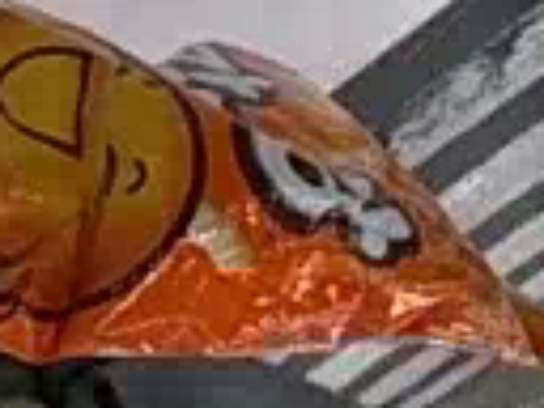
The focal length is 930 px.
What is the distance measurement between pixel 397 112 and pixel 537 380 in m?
5.24

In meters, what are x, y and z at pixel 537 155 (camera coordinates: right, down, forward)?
(0.910, -0.167, 3.347)

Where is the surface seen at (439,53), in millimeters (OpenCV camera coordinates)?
(403, -368, 2337)

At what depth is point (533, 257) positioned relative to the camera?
4.50 meters

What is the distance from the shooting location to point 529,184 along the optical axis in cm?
355.9

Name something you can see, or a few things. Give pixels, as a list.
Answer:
- orange bag (95, 180)

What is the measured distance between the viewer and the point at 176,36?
44.5cm

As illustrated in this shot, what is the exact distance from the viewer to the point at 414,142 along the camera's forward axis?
2682mm

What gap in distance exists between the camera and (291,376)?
3.96 metres

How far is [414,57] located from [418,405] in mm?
4188

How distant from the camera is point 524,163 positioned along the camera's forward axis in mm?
3329

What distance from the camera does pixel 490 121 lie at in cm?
285.7

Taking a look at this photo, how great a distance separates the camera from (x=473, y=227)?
362.0 cm
